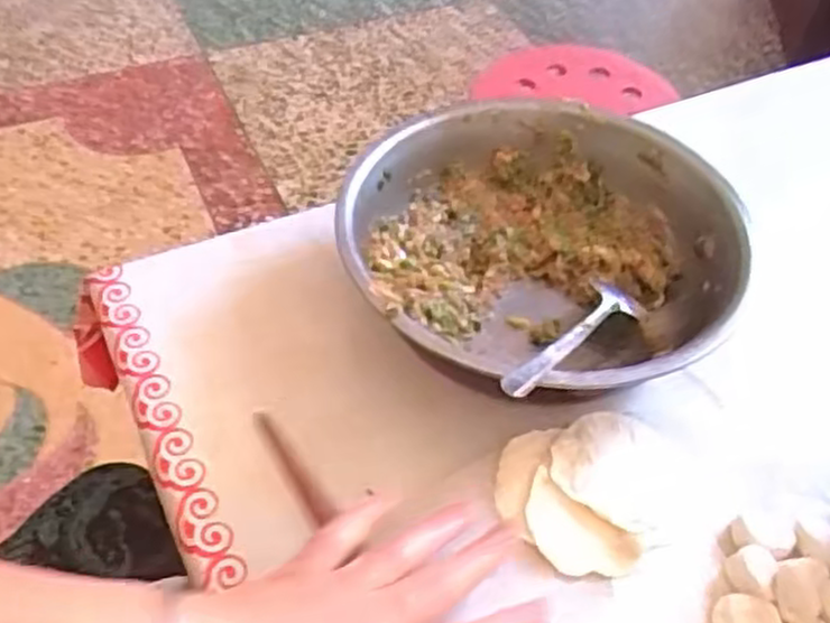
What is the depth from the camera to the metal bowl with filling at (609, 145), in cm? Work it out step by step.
Opposite edges: (337, 243), (750, 243)
Physical size across the line of sight ~ 26.1 cm
Size in the image = 750 - 337 = 413 px
Focal length ~ 850 px
Distance = focal length * physical size / size in the image = 850 * 26.1 / 413 = 53.7 cm
